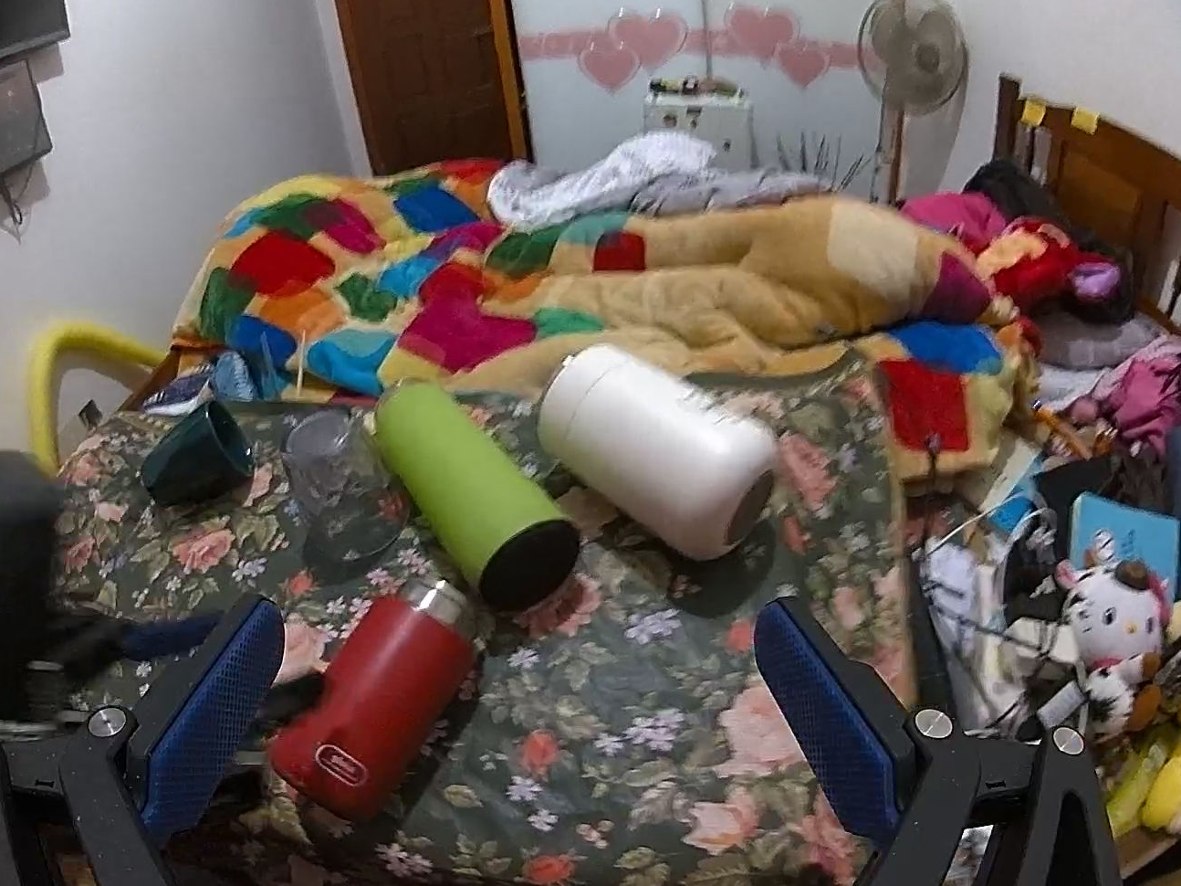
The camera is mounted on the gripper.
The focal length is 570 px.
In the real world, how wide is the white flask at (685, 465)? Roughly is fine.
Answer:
8 cm.
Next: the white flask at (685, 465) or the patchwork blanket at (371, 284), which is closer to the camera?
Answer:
The white flask.
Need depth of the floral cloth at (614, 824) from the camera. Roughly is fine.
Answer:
22 cm.
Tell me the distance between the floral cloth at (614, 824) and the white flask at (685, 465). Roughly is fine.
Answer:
18 cm.
